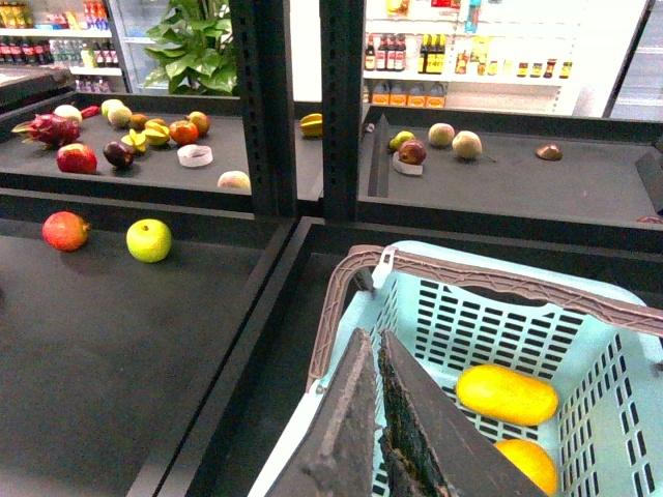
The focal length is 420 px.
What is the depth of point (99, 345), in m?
0.636
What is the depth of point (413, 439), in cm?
6.9
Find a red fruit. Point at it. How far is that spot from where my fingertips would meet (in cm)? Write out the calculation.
Where the fingertips would meet: at (366, 341), depth ~ 10.2 cm
Red fruit: at (65, 230), depth ~ 81.8 cm
Forward = object depth - fingertip depth = 81.8 - 10.2 = 71.6 cm
Right of the fingertips ~ -53.7 cm
Down from the fingertips ~ -6.9 cm
Total distance = sqrt(forward**2 + right**2 + down**2) = sqrt(71.6**2 + (-53.7)**2 + (-6.9)**2) = 89.8 cm
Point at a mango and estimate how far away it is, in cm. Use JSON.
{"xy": [508, 392], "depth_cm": 49.9}
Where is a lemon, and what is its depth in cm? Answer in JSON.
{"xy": [528, 463], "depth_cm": 42.9}
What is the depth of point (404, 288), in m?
0.547
